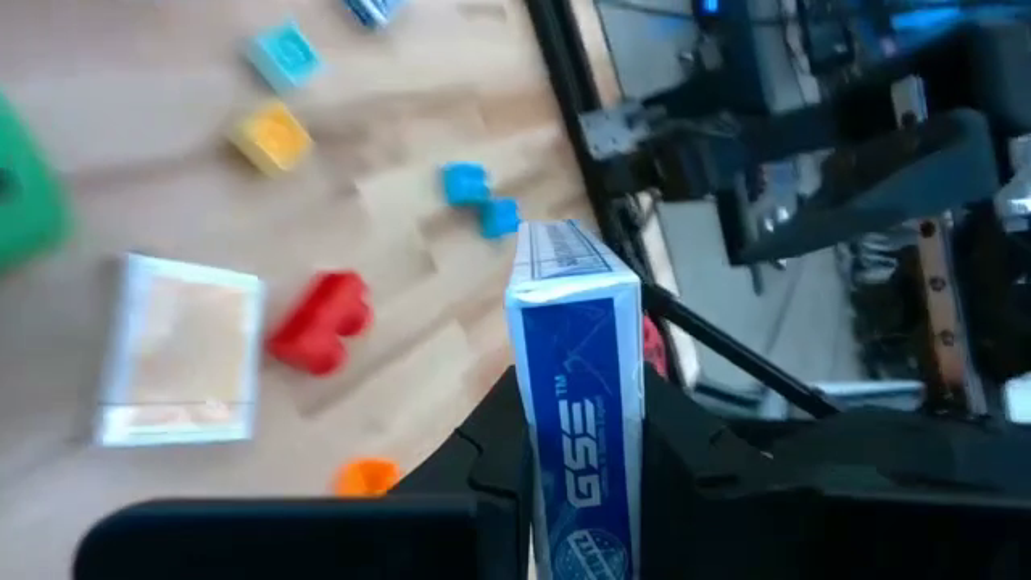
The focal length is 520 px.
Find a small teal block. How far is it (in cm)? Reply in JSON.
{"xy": [281, 53], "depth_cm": 32.3}
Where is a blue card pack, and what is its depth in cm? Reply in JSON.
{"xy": [574, 289], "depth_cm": 7.5}
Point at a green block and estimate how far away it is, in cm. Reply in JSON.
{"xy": [34, 207], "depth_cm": 18.1}
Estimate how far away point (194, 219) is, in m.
0.293
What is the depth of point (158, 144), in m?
0.284
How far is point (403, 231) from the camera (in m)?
0.411
